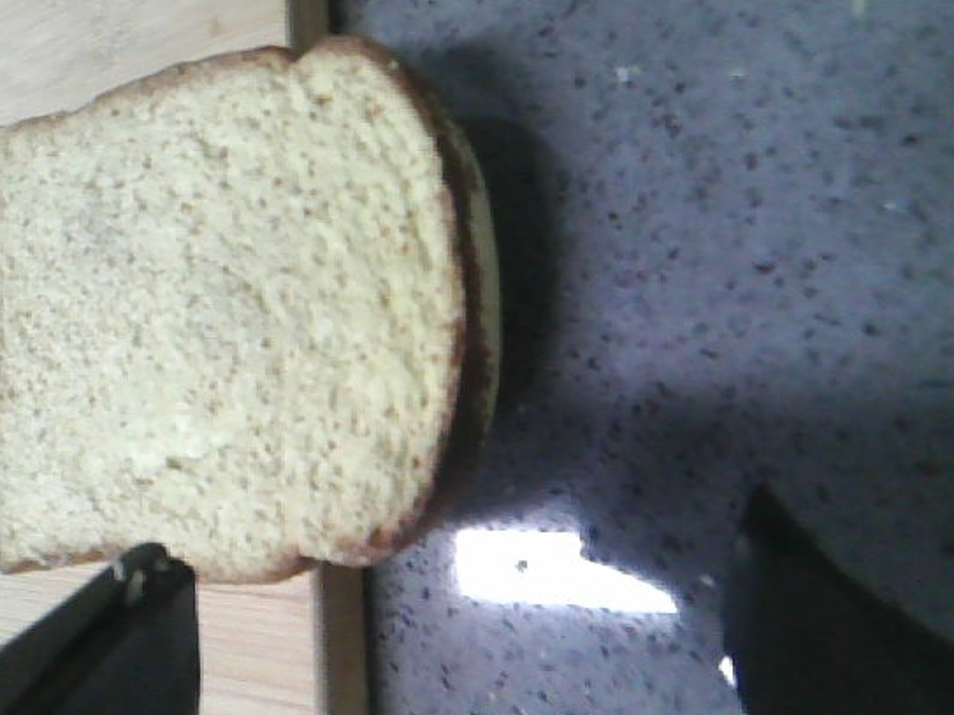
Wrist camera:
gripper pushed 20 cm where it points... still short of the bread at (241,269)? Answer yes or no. no
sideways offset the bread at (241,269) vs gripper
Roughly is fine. That's 5 cm to the left.
